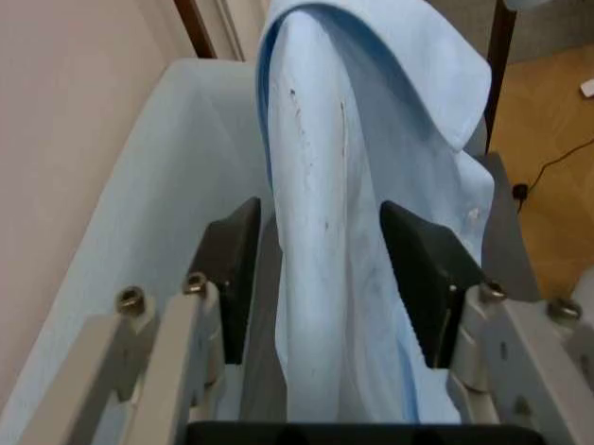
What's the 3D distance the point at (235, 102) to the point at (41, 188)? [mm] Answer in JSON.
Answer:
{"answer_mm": 370}
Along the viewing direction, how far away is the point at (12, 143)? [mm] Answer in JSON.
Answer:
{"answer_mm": 425}
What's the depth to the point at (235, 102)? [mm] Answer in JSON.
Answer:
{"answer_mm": 674}
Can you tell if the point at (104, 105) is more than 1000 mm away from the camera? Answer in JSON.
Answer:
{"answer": false}
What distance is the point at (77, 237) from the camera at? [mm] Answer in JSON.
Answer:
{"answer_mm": 503}
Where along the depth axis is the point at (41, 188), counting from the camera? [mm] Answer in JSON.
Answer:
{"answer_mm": 456}
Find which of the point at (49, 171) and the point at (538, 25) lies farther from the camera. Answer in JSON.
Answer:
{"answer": "point at (538, 25)"}
